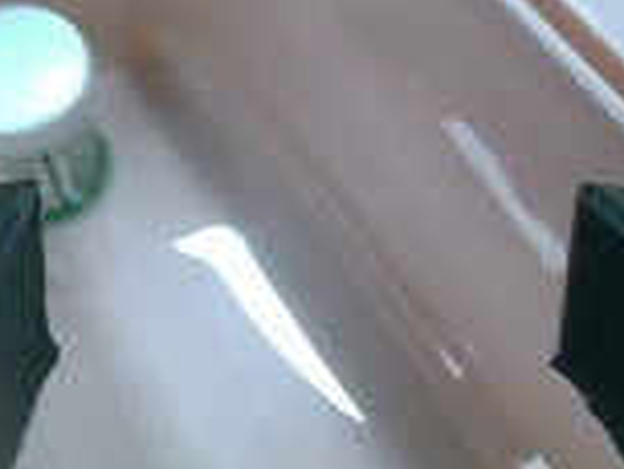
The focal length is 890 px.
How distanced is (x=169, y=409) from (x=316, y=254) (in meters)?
0.06

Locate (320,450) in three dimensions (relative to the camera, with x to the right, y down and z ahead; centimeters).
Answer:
(0.1, 5.6, 23.4)

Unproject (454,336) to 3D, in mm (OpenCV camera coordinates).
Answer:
(38, 27, 245)

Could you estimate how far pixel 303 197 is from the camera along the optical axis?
26.7cm

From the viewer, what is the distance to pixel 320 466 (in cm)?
23.1

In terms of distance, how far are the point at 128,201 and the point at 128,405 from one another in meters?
0.06

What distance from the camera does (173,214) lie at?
0.864 feet

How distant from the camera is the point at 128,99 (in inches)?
11.09

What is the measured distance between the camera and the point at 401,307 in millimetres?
252

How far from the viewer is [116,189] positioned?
26.7cm

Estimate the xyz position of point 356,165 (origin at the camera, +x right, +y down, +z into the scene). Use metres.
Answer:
(0.012, -0.019, 0.246)

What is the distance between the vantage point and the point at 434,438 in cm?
23.7

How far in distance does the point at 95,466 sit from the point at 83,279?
54mm

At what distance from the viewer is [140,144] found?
274 millimetres

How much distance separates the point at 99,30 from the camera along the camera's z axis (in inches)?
10.89
